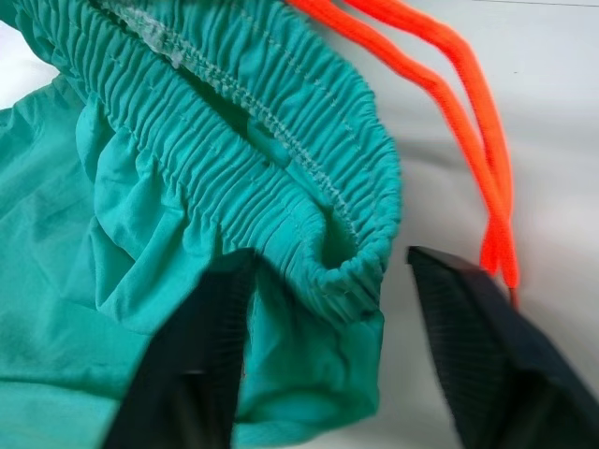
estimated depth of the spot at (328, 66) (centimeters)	9.4
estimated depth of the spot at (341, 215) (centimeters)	9.5
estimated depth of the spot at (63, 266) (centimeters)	14.4
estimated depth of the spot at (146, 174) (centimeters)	11.6
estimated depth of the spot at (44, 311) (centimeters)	13.9
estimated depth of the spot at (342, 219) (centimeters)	9.5
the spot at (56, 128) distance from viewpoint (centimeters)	17.4
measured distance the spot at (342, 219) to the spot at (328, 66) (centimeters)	3.9
